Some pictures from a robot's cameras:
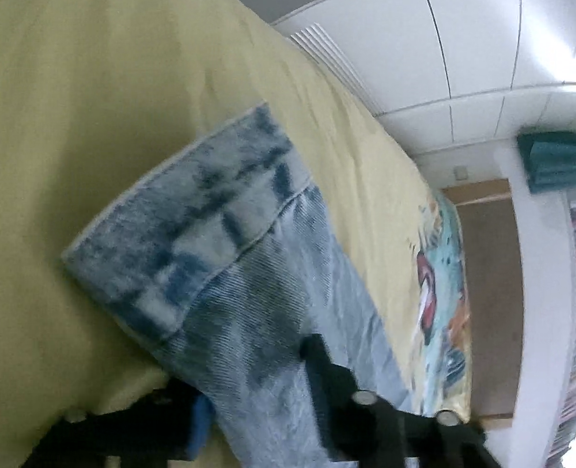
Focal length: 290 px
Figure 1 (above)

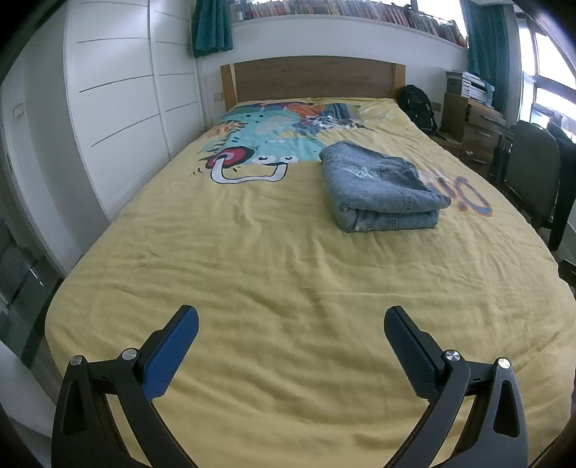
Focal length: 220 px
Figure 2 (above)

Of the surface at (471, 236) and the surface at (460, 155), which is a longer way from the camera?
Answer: The surface at (460, 155).
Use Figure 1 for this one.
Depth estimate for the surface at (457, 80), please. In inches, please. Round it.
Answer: 32 inches.
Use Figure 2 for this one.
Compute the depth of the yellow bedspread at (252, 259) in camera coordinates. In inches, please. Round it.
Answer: 15 inches.
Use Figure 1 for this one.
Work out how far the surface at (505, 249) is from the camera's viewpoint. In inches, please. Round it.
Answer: 54 inches.
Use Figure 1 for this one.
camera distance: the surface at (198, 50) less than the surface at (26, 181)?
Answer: No.
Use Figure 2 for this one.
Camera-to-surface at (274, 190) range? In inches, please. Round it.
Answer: 21 inches.
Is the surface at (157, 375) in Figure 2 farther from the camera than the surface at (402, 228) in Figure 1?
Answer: No.
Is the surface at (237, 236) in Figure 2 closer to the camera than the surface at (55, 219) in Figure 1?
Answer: No.
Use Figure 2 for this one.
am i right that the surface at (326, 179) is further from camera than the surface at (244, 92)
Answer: No.
